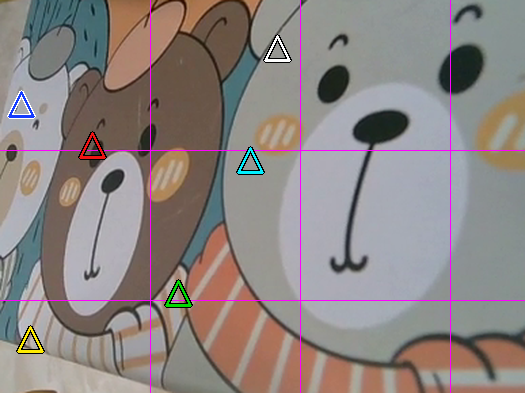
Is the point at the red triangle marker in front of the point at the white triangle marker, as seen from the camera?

No

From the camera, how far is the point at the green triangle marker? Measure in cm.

6.4

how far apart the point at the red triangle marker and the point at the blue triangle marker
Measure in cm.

4.3

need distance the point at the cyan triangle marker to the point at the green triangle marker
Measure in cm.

1.8

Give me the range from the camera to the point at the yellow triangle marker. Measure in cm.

8.8

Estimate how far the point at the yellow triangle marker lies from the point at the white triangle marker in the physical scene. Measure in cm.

6.4

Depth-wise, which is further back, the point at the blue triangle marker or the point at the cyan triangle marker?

point at the blue triangle marker

